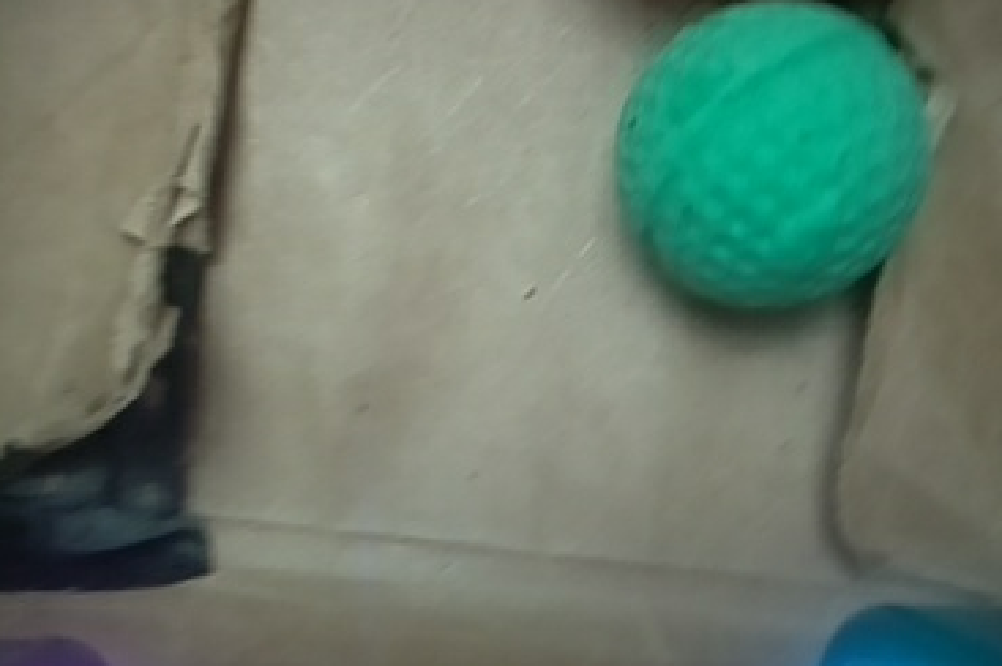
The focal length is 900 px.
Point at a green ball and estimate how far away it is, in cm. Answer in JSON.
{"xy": [771, 137], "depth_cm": 10.0}
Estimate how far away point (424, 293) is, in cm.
13.7
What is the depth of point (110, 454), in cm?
14.0
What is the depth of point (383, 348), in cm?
13.8
